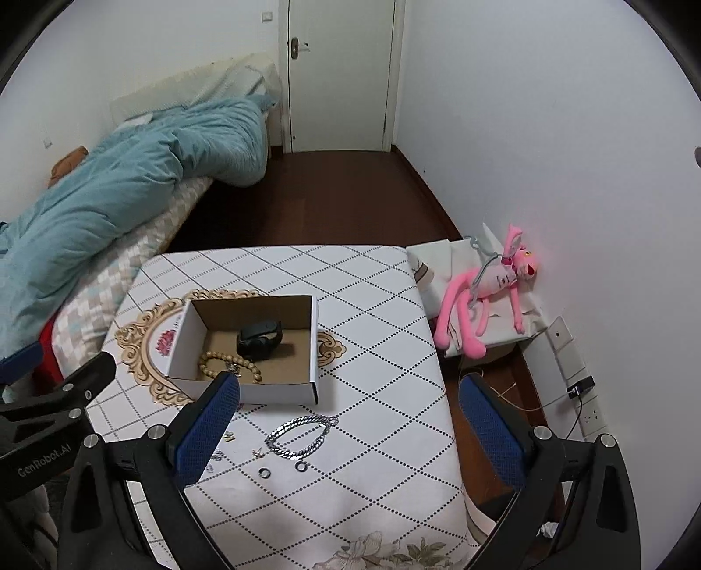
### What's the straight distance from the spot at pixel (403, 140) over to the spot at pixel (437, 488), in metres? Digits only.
2.19

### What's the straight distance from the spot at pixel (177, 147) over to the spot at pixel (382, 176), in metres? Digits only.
1.45

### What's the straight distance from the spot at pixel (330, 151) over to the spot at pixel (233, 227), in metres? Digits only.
1.28

